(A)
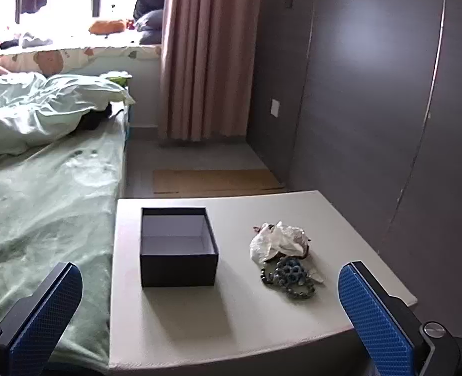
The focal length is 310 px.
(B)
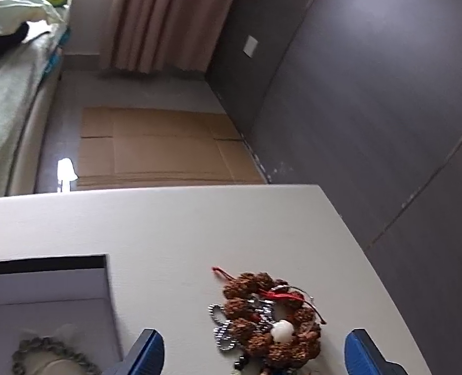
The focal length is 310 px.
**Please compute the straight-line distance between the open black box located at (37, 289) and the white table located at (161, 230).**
About 5 inches.

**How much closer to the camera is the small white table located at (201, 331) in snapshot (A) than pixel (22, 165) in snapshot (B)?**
8 inches.

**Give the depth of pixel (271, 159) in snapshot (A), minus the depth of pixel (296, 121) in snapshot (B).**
30 inches.

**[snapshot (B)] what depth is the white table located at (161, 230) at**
About 11 inches.

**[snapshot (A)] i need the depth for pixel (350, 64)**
About 40 inches.

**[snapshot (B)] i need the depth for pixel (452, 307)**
About 19 inches.

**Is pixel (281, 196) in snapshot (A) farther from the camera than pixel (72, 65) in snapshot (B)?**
No.

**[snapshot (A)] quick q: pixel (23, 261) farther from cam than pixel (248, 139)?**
No.

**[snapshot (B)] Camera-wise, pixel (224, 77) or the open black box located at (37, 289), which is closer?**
The open black box located at (37, 289).

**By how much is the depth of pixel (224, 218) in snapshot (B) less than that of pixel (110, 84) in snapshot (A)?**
27 inches.

